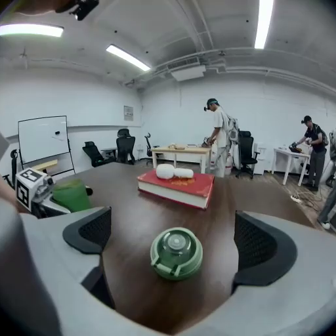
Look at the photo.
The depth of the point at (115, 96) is 2.78 m.
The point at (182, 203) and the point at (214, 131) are 1.54 m apart.
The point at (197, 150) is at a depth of 1.47 m.
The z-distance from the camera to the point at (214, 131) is 1.47 m.
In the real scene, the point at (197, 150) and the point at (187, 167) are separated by 1.76 m, point to point.
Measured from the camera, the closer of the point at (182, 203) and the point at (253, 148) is the point at (182, 203).
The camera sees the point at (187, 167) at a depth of 3.21 m.
